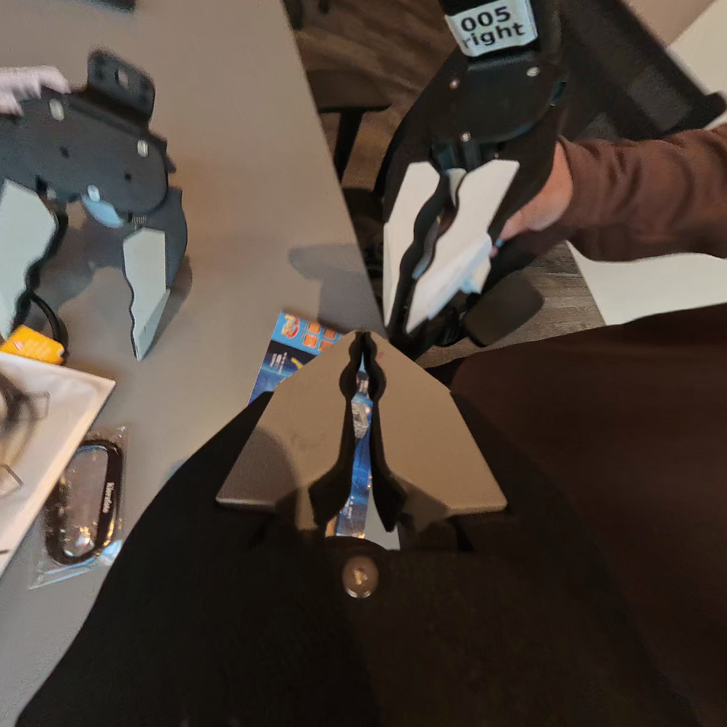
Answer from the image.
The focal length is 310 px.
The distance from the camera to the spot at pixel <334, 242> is 37.5 cm.
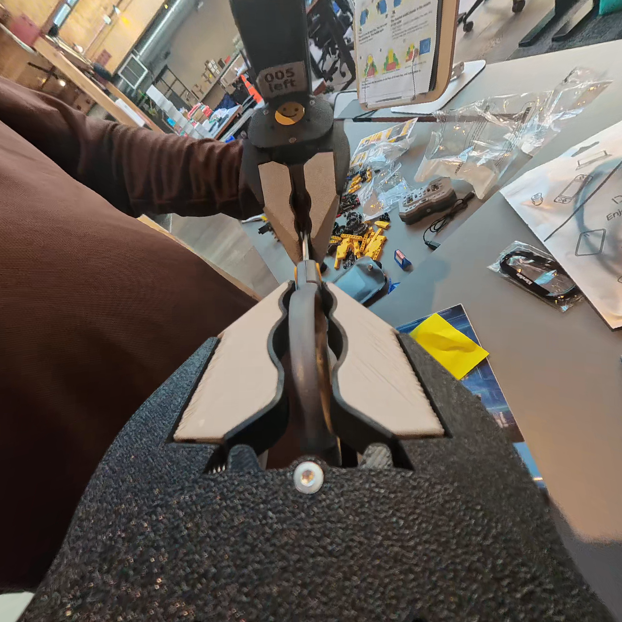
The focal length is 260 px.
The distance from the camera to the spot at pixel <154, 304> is 23.4 cm.
